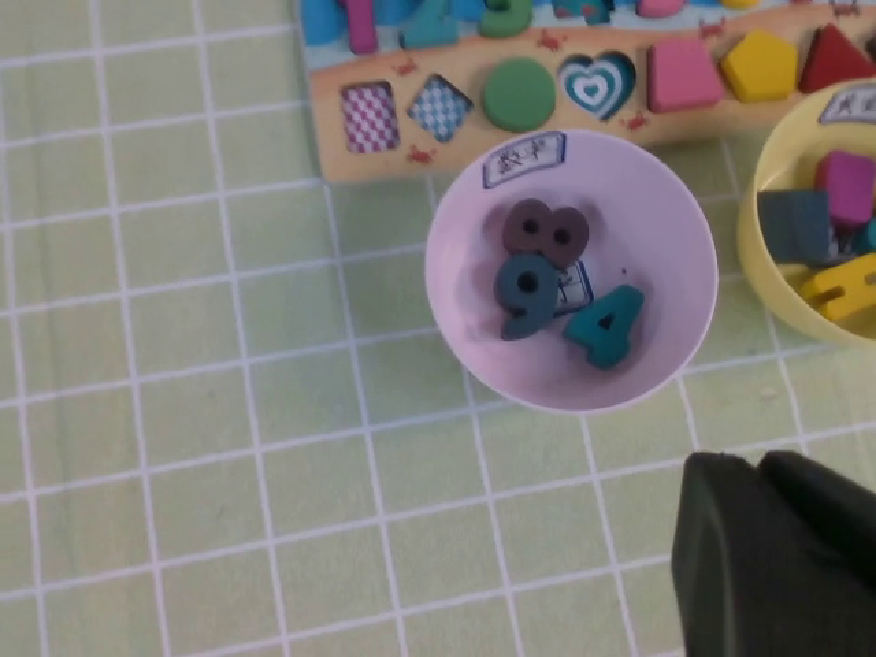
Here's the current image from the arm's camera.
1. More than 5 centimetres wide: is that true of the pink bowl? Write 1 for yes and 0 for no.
1
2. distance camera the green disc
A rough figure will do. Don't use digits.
thirty-nine centimetres
